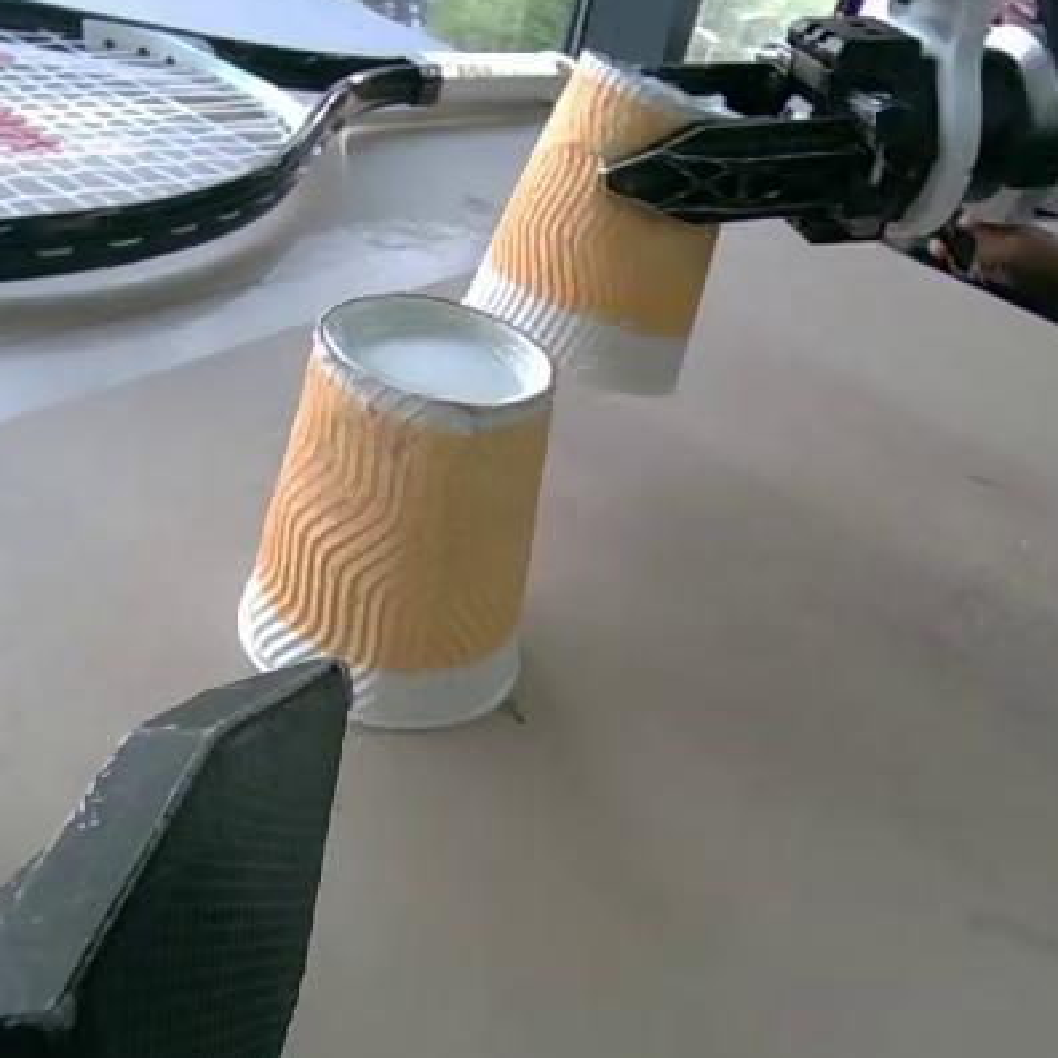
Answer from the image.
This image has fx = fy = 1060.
longest extent of the cup at pixel [402, 506] = 4 in
the cup at pixel [402, 506] est. width = 2 in
the cup at pixel [402, 506] depth from viewpoint = 9 in
